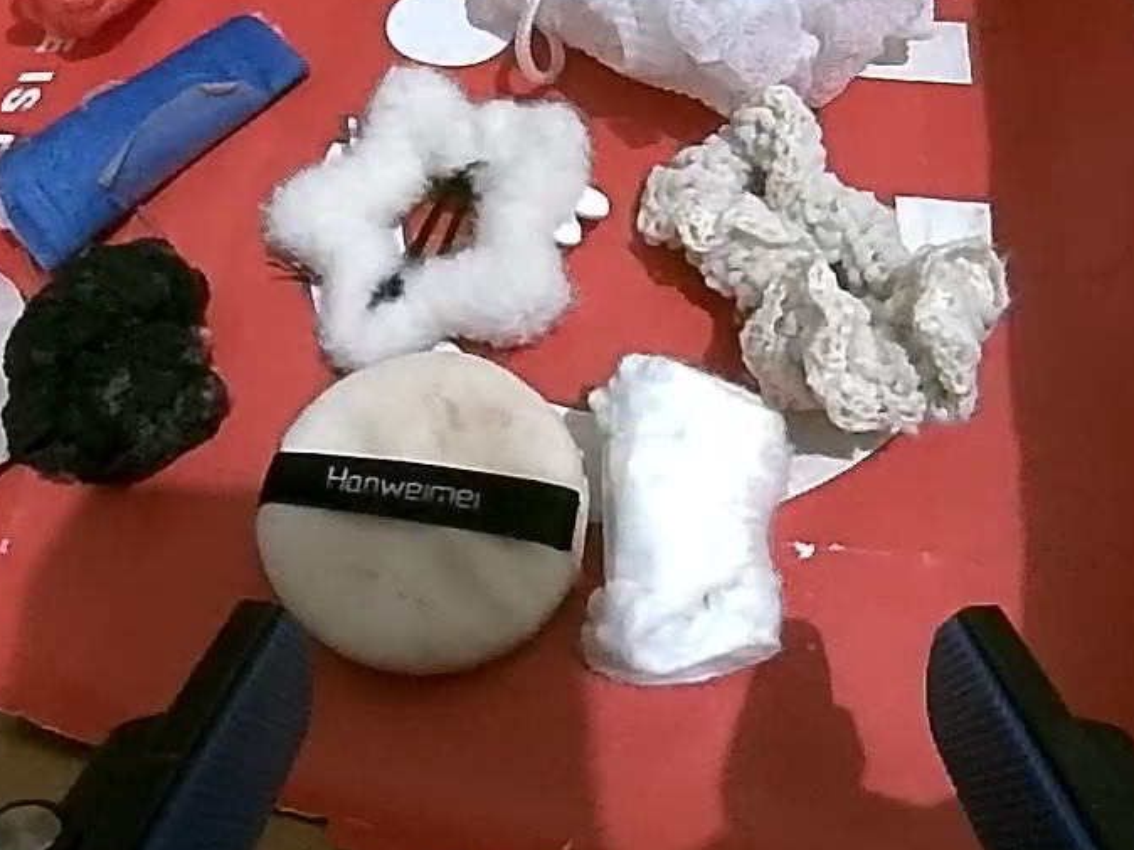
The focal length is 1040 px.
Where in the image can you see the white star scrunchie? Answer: <436, 234>
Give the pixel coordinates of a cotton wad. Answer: <678, 524>
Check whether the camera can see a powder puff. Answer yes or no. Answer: yes
